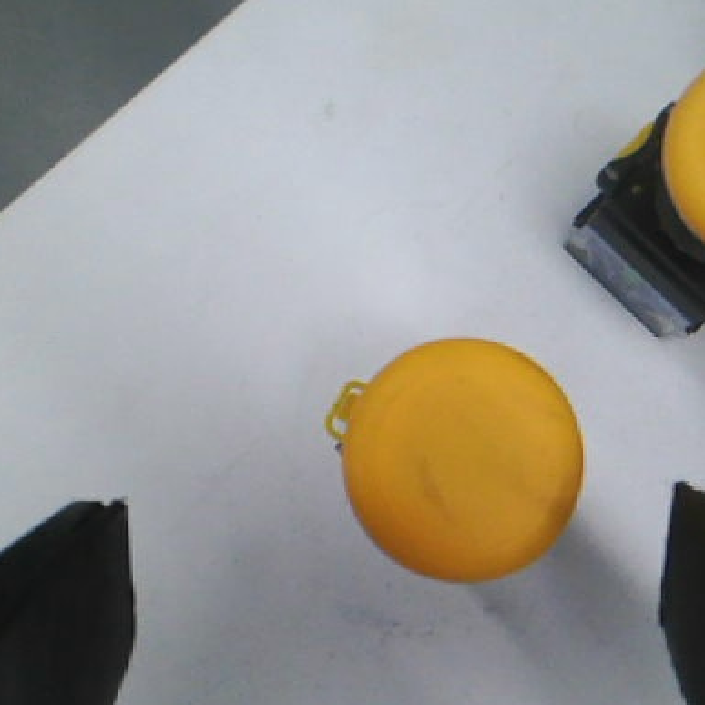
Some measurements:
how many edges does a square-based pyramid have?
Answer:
eight edges
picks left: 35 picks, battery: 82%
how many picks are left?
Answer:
35 picks
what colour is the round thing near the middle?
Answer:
orange-yellow
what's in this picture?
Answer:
a couple of round-topped objects sit on a pale surface, with dark gripper fingers showing at the bottom corners.
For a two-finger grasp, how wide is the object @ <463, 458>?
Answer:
Roughly 38 mm
